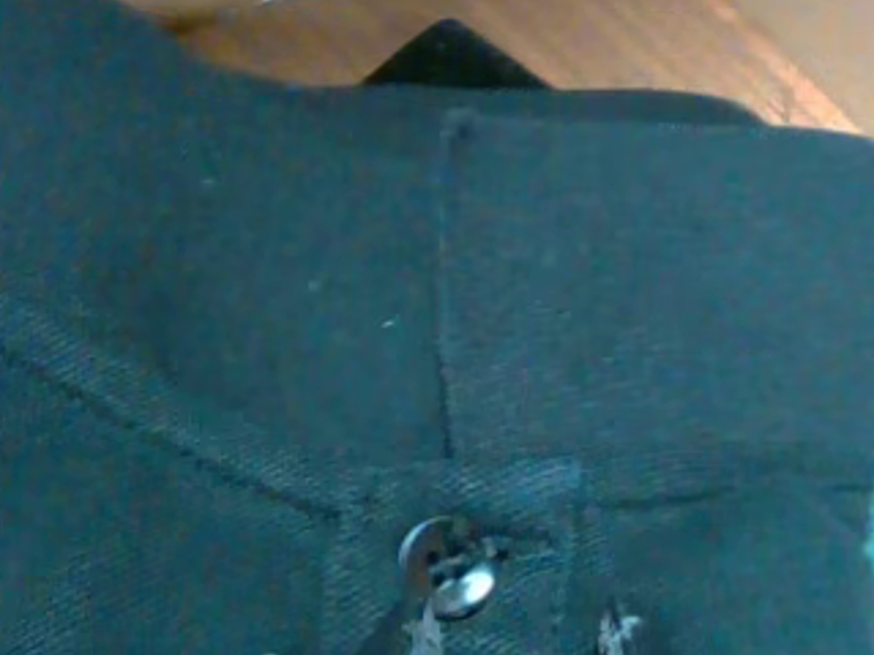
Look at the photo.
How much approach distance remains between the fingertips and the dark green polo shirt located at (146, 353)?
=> 7.5 centimeters.
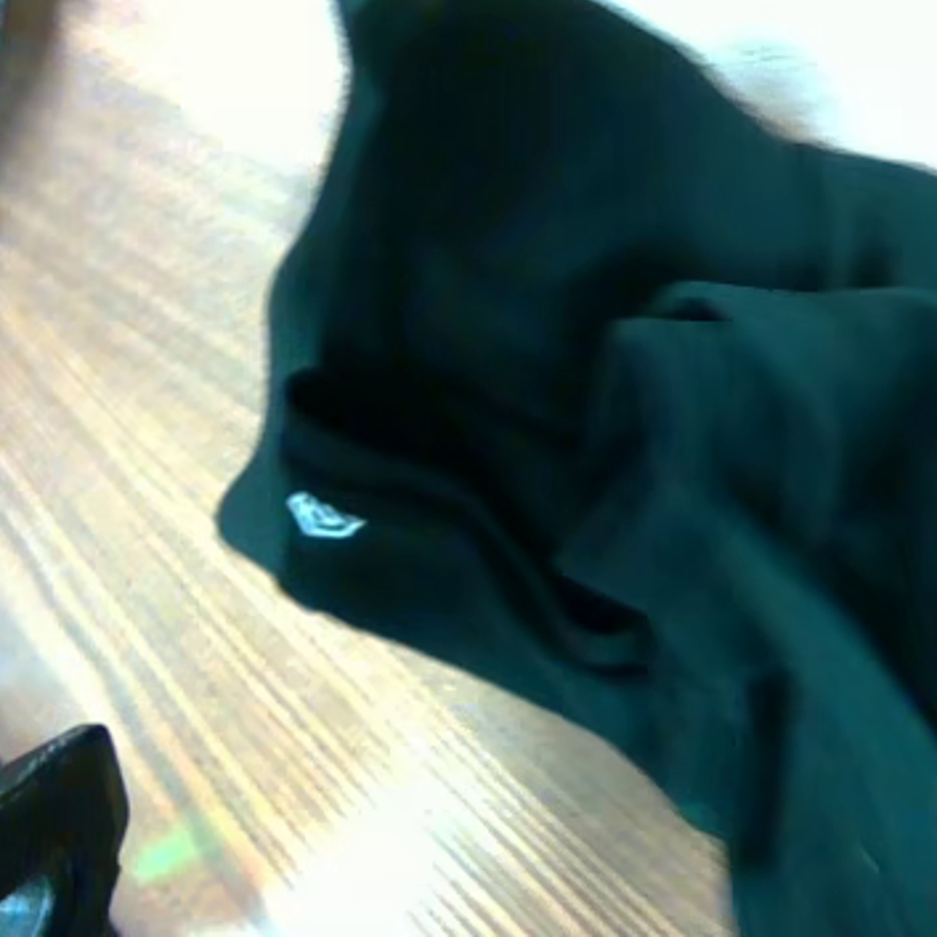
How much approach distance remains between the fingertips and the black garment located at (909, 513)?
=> 8.1 centimeters.
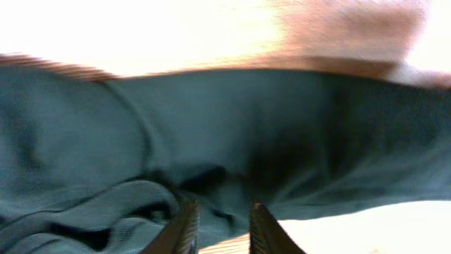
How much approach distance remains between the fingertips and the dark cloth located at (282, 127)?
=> 9.1 centimeters.
